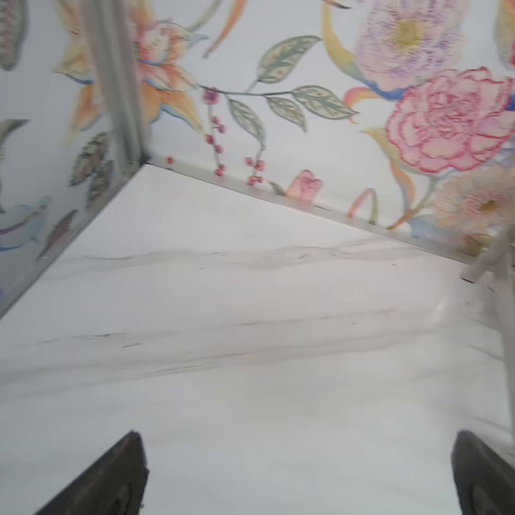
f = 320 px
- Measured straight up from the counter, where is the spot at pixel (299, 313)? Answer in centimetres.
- Approx. 0.0 centimeters.
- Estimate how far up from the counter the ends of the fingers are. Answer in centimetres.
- Approx. 20.7 centimeters.
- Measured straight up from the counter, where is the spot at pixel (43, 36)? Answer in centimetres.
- Approx. 15.3 centimeters.
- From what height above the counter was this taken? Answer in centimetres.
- Approx. 31.0 centimeters.
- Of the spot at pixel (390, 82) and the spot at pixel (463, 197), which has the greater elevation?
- The spot at pixel (390, 82).
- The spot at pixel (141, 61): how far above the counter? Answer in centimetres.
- Approx. 11.4 centimeters.
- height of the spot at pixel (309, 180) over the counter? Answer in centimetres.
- Approx. 1.7 centimeters.
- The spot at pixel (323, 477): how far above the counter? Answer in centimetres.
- Approx. 0.0 centimeters.
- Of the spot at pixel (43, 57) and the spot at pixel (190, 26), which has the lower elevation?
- The spot at pixel (43, 57).
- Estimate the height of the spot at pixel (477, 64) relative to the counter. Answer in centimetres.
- Approx. 21.5 centimeters.
